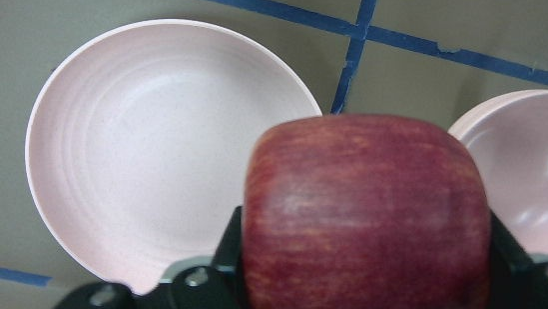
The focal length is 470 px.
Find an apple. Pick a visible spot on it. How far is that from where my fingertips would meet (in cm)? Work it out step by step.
Where the fingertips would meet: pixel (361, 228), depth ≈ 15.9 cm
Apple: pixel (366, 214), depth ≈ 11.7 cm
Ahead = object depth - fingertip depth = 11.7 - 15.9 = -4.2 cm
Right of the fingertips ≈ -0.2 cm
Down from the fingertips ≈ -1.4 cm
Total distance = sqrt(ahead^2 + right^2 + down^2) = sqrt((-4.2)^2 + (-0.2)^2 + (-1.4)^2) = 4.4 cm
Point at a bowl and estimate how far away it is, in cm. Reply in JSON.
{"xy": [147, 122], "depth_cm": 32.0}
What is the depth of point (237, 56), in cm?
29.9
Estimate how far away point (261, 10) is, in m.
0.307
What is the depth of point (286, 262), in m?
0.114
